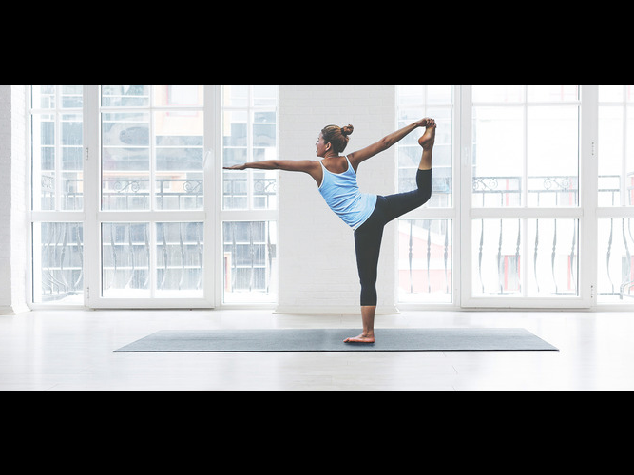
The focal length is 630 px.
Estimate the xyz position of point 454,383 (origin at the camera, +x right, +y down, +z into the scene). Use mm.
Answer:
(652, 690, 2961)

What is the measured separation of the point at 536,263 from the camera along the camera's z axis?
606cm

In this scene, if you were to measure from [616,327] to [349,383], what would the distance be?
290 centimetres

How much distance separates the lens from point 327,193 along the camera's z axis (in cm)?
435

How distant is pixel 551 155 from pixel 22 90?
5.18 m

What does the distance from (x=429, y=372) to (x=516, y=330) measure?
1.75 metres

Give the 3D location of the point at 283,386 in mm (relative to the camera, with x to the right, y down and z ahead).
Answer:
(-154, 691, 2924)

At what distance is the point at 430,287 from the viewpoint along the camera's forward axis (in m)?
6.19

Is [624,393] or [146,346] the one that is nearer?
[624,393]

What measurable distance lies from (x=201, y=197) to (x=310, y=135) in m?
1.28

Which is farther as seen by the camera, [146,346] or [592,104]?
[592,104]

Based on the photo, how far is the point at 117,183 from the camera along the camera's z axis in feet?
20.6

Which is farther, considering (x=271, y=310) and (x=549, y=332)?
(x=271, y=310)

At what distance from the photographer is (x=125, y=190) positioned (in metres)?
6.29

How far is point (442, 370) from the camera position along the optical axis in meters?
3.29

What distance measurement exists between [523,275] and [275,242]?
2.44m

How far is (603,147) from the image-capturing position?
237 inches

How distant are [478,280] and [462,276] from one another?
183 mm

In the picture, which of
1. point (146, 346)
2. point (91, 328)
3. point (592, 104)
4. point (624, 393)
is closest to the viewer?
point (624, 393)

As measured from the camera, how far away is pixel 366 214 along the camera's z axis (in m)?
4.22

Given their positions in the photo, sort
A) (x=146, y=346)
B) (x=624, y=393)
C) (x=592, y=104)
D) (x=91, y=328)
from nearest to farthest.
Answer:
(x=624, y=393) → (x=146, y=346) → (x=91, y=328) → (x=592, y=104)

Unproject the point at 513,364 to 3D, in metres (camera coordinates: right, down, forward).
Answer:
(1.08, 0.70, 3.43)

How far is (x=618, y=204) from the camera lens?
6031 millimetres
